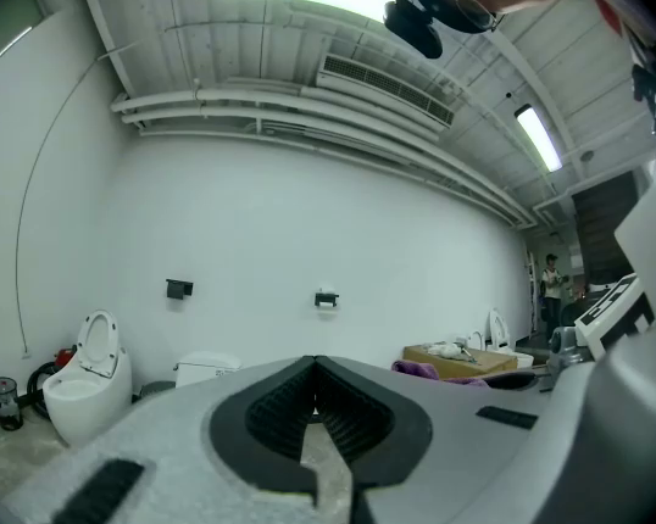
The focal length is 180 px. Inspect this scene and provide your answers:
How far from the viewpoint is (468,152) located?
1932 millimetres

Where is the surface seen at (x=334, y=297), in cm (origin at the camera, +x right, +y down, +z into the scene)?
(5.4, 28.1, 141.7)

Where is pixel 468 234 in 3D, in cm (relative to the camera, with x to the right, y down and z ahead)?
(199.4, -39.3, 228.0)

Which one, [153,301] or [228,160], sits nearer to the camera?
[153,301]

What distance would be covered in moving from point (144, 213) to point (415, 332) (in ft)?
9.04

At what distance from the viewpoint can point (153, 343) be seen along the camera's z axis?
3.246ft

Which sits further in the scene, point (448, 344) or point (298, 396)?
point (448, 344)

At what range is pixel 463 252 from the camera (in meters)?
2.17

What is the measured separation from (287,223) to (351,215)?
616mm

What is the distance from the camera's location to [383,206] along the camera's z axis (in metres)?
1.85

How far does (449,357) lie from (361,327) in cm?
80.2

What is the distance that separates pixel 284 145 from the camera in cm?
164.7

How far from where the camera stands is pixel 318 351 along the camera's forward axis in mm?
1389

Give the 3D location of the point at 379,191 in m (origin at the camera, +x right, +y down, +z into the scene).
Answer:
(0.557, -0.747, 1.878)

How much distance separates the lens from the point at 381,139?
1.56 meters

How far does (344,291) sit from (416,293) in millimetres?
803

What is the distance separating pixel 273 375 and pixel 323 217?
160.2 cm

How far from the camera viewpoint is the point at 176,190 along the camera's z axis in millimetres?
1249

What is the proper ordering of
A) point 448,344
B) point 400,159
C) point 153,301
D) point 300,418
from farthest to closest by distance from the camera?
1. point 400,159
2. point 448,344
3. point 153,301
4. point 300,418

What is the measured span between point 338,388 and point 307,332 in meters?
1.41

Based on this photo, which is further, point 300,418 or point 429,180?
point 429,180

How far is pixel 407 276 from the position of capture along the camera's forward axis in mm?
1788

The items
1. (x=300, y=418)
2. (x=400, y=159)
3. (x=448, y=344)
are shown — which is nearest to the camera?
(x=300, y=418)
